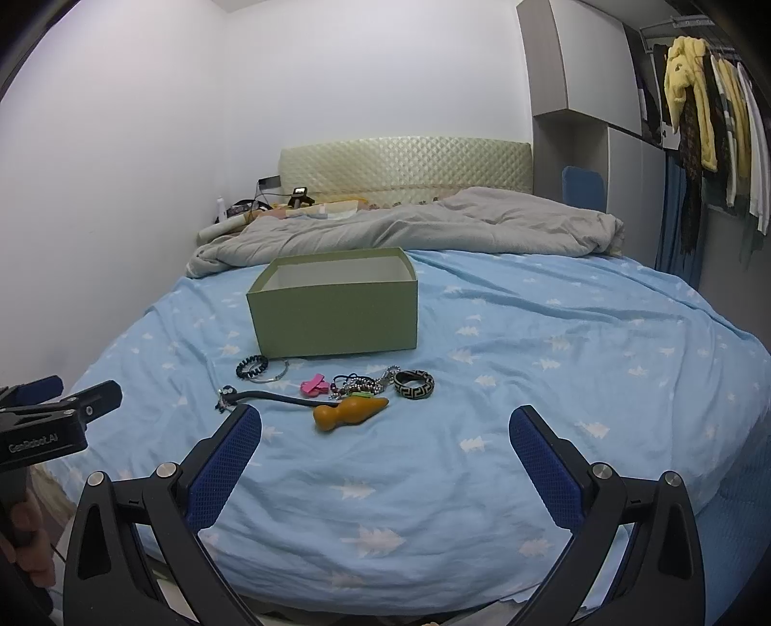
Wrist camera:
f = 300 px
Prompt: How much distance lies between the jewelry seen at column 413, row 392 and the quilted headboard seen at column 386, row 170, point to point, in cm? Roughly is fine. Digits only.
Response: 175

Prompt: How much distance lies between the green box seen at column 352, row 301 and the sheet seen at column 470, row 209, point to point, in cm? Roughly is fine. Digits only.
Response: 105

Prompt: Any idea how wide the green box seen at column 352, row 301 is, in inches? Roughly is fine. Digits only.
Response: 9

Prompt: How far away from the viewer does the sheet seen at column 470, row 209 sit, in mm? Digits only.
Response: 1223

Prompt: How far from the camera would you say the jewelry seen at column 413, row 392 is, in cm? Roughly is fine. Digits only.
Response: 34

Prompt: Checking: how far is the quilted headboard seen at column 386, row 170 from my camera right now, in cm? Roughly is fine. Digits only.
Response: 174

